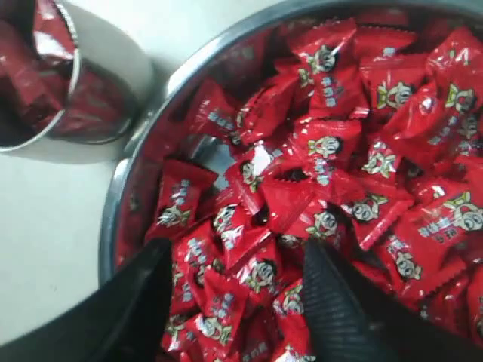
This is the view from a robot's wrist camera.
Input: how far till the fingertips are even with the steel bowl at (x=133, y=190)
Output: About 0.066 meters, forward only.
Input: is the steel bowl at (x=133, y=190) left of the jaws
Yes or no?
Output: yes
